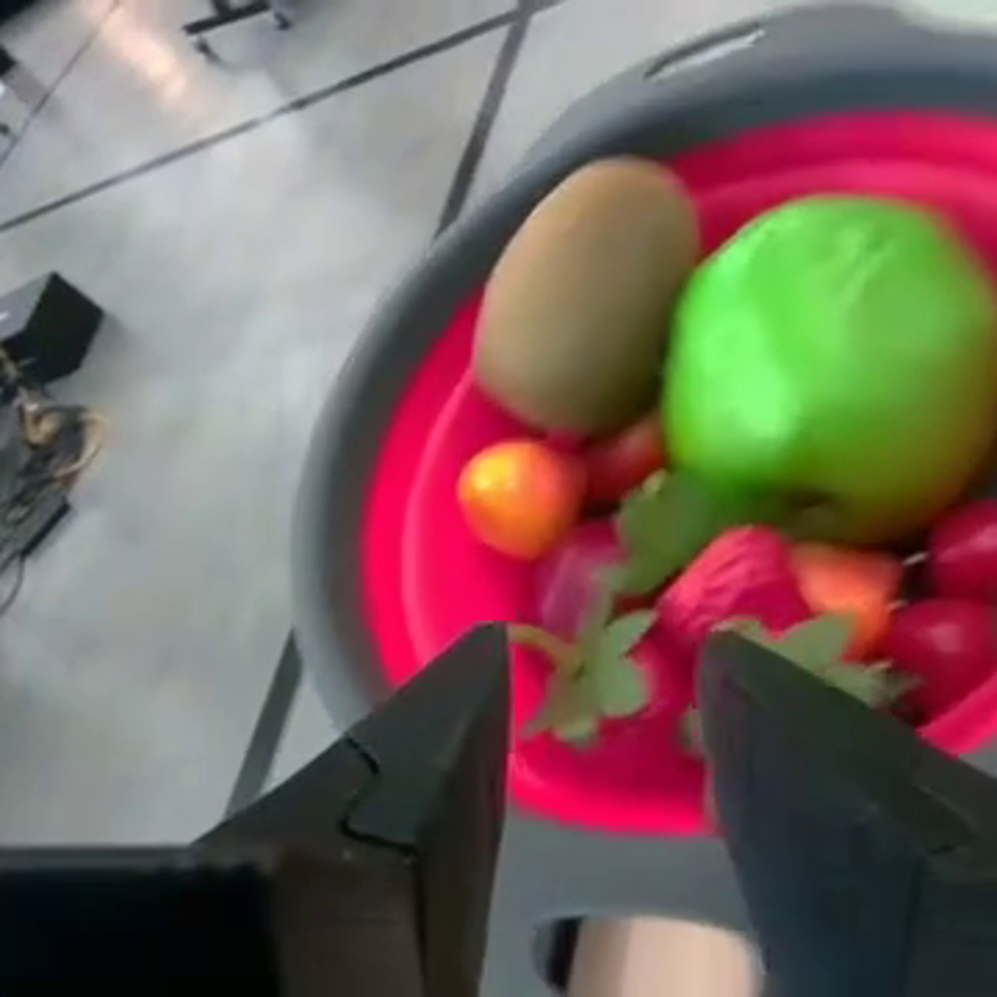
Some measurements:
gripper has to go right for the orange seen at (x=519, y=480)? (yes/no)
No.

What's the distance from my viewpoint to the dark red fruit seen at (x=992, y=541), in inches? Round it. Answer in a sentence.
Relative to the camera, the dark red fruit seen at (x=992, y=541) sits at a depth of 7 inches.

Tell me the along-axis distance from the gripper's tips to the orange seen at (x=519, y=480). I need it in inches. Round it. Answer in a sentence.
The gripper's remaining advance to be level with the orange seen at (x=519, y=480) is 5 inches.

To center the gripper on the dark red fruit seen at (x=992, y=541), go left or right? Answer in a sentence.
For alignment with the dark red fruit seen at (x=992, y=541), the direction of travel is right.

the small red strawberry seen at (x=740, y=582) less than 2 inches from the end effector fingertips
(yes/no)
No.

